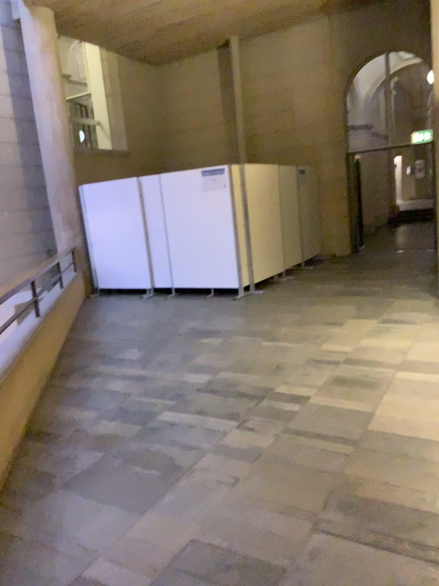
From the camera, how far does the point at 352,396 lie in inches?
136

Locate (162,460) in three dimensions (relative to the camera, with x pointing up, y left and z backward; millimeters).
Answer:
(-1000, 324, -2814)

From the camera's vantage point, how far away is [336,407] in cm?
330

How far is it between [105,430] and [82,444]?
21 cm

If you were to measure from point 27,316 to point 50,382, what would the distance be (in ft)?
2.62

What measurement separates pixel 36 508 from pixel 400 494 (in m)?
1.79

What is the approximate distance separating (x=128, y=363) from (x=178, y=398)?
110cm

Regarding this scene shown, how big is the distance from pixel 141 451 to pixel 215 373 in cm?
134

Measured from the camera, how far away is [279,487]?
8.05 feet

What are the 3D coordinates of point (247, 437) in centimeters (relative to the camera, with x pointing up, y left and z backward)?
(-93, -18, -300)

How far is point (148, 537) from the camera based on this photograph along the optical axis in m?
2.17

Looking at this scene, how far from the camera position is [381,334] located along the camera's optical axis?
470cm

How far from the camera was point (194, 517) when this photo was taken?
228 centimetres

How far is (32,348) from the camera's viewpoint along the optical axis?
395cm

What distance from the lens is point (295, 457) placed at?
2.72 m

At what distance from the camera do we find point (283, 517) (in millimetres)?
2225

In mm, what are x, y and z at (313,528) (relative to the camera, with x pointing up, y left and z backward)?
(-1058, -414, -2133)

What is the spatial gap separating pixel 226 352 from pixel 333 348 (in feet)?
3.31
